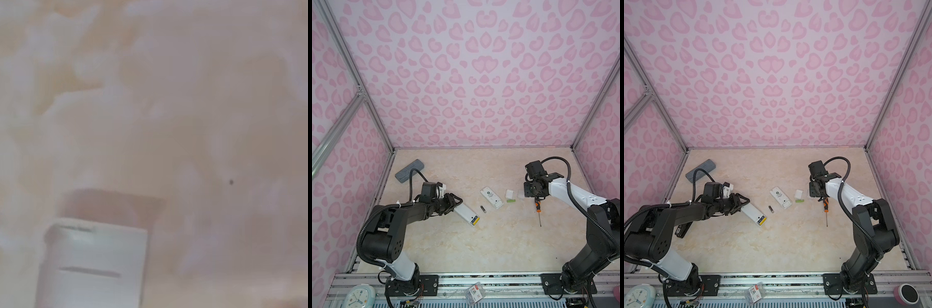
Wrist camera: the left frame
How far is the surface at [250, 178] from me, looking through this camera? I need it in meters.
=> 0.160 meters.
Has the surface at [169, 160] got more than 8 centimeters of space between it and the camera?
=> Yes.
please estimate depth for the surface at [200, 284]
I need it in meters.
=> That's 0.156 meters.
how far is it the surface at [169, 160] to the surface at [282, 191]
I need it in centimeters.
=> About 4.6 centimeters.
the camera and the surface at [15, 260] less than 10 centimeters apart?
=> No.
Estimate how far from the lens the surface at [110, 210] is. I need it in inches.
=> Looks like 6.3 inches.
